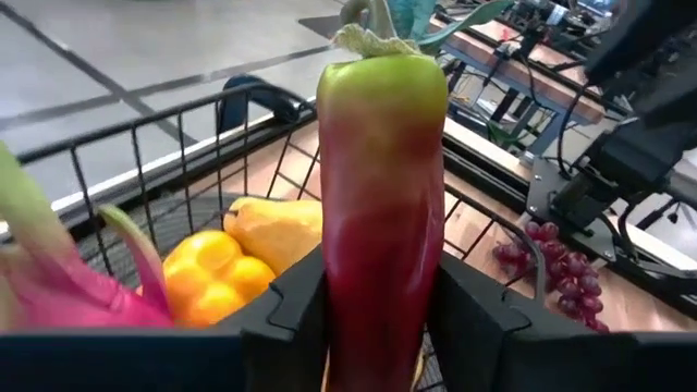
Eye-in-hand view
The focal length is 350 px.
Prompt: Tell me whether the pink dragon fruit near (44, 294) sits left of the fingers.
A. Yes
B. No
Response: A

